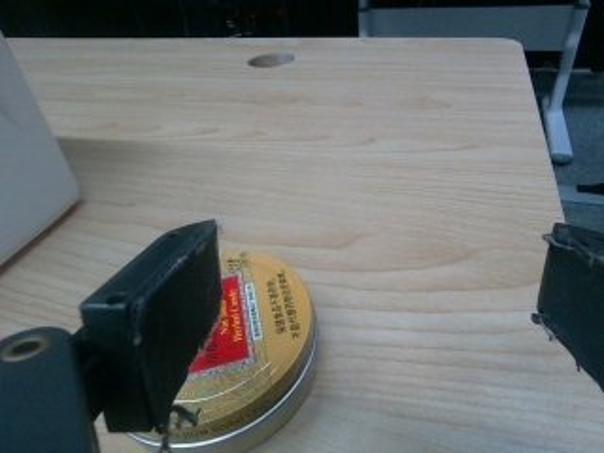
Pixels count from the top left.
The vector from the surface at x=85, y=85 to the surface at x=555, y=34 has a length of 139 centimetres.
Seen from the camera, the surface at x=76, y=55 lies further off than the surface at x=406, y=406 by about 39 centimetres.
The straight-line distance between the surface at x=406, y=406 and the surface at x=76, y=55 is 56 centimetres.
From the camera's viewpoint, the farther of the surface at x=536, y=151 and the surface at x=85, y=85 is the surface at x=85, y=85.
The Euclidean distance from the surface at x=31, y=423 to the surface at x=436, y=265 measures 16 centimetres.
Of the surface at x=555, y=34 and the surface at x=31, y=423, the one nearer the lens is the surface at x=31, y=423.
